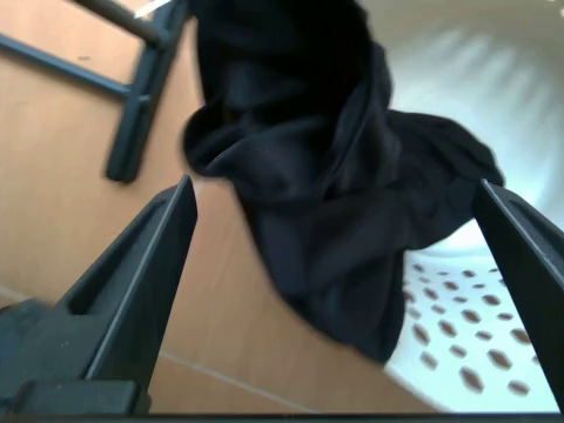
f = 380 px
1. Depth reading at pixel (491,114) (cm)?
47.7 centimetres
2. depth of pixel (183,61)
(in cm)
47.1 centimetres
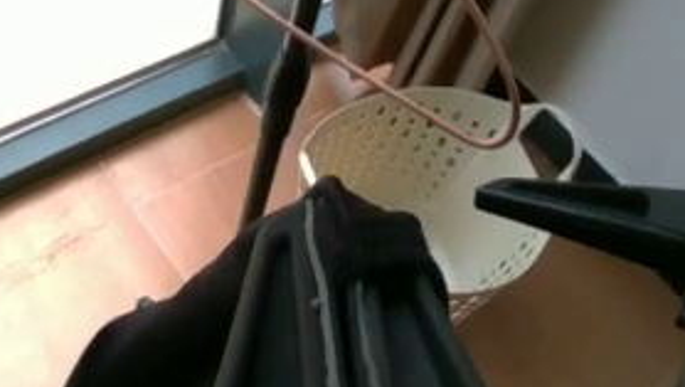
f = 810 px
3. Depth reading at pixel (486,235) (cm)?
152.6 centimetres
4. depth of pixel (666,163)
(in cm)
161.9 centimetres
